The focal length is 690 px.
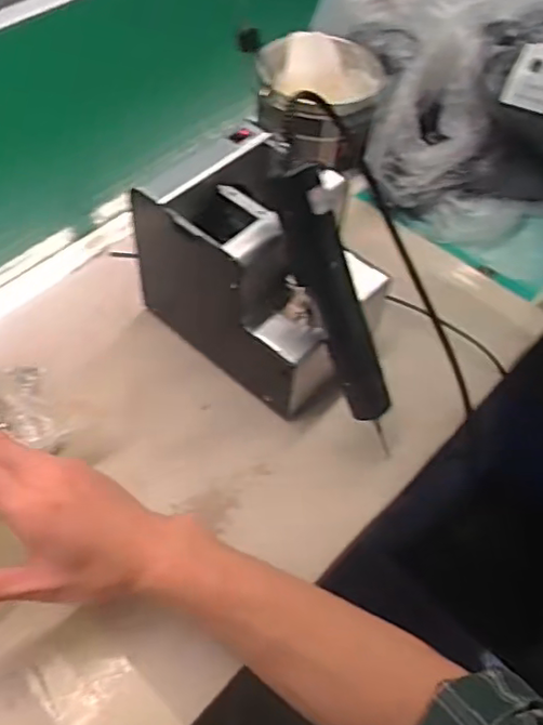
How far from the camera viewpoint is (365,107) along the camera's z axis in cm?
70.2

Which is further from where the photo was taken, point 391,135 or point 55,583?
point 391,135

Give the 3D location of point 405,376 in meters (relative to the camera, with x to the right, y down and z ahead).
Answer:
(0.122, 0.012, 0.629)

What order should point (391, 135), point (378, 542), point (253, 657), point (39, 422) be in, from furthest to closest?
point (378, 542) → point (391, 135) → point (39, 422) → point (253, 657)

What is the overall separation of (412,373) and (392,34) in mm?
404

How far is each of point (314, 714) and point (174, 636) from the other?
10.3 centimetres

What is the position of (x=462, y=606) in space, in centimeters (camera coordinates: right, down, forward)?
(37.4, 47.8, 136.2)

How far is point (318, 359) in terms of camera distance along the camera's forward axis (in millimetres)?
523

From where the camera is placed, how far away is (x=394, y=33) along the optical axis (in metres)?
0.761

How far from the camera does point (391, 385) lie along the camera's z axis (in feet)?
2.131

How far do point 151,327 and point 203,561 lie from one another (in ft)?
0.810

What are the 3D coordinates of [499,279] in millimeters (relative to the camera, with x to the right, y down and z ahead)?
(229, -83, 690)

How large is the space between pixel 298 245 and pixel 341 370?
0.110 meters

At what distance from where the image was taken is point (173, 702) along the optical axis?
0.442m

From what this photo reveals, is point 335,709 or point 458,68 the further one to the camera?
point 458,68

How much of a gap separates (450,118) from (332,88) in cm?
12.8

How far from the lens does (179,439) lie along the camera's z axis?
55.6 cm

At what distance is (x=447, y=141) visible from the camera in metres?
0.710

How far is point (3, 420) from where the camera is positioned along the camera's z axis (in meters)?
0.535

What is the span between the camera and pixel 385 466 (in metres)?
0.545

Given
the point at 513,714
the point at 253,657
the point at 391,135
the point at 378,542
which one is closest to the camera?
the point at 513,714

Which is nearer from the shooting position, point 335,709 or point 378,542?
point 335,709

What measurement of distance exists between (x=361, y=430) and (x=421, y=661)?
17.5 cm
